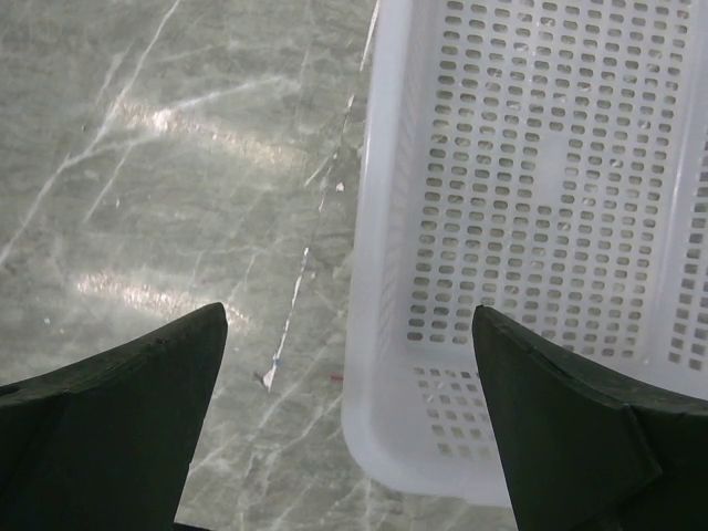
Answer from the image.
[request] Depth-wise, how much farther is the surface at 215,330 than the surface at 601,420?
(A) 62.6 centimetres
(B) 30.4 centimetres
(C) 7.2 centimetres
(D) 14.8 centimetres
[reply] C
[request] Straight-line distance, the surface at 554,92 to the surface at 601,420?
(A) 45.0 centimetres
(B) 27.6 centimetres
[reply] B
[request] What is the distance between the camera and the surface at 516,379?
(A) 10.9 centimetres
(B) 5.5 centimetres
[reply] A
